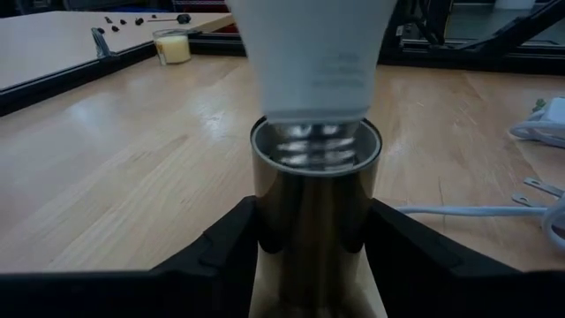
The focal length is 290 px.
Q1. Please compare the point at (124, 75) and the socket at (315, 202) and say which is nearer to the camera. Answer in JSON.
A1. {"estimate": "socket at (315, 202)"}

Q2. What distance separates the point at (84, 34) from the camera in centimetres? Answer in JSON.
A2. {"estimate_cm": 65.0}

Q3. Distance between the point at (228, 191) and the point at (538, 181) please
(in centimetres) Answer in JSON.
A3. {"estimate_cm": 19.9}

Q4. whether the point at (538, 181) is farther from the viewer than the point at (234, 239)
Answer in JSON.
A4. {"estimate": true}

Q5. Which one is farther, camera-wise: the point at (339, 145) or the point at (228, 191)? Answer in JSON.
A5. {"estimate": "point at (228, 191)"}

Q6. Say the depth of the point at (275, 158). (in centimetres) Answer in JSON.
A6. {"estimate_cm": 7.6}

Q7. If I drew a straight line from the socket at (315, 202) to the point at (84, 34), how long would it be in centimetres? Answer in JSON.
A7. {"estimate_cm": 80.3}

